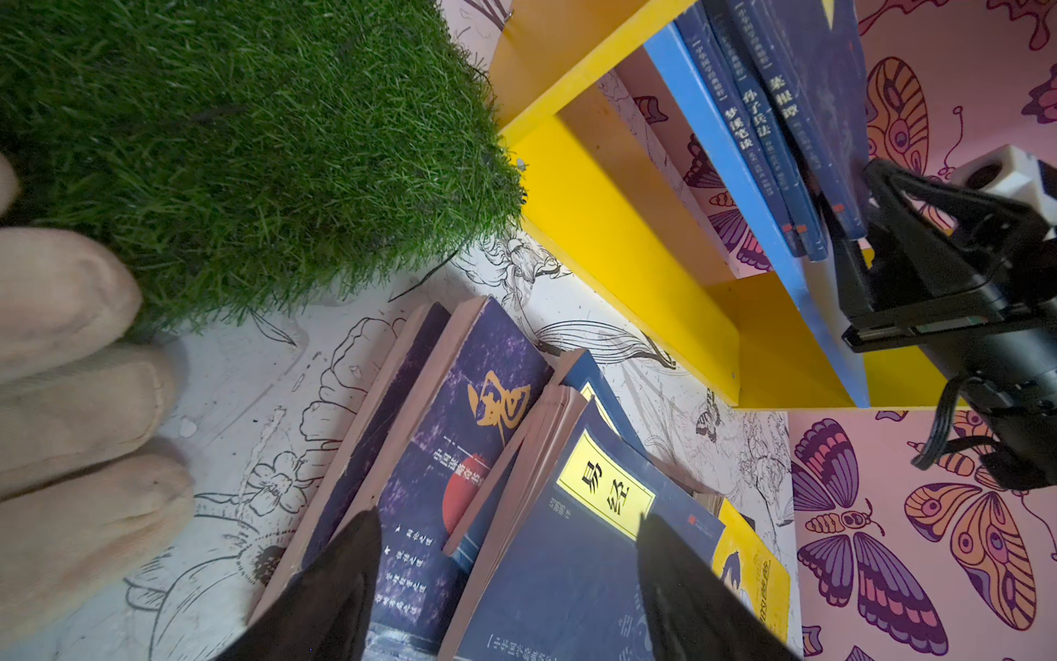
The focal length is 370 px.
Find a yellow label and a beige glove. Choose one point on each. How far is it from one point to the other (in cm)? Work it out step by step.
Yellow label: at (592, 478), depth ≈ 21.3 cm
Beige glove: at (86, 395), depth ≈ 11.5 cm
Gap across the image ≈ 19.0 cm
Depth gap = 21.3 - 11.5 = 9.8 cm
Straight-line distance = √(gap across the image² + depth gap²) = √(19.0² + 9.8²) = 21.4 cm
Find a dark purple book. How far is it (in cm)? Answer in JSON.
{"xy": [497, 377], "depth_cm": 19.7}
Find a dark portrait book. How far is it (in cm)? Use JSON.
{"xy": [552, 600], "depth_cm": 19.1}
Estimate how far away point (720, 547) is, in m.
0.318
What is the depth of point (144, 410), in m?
0.125
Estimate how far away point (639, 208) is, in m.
0.406
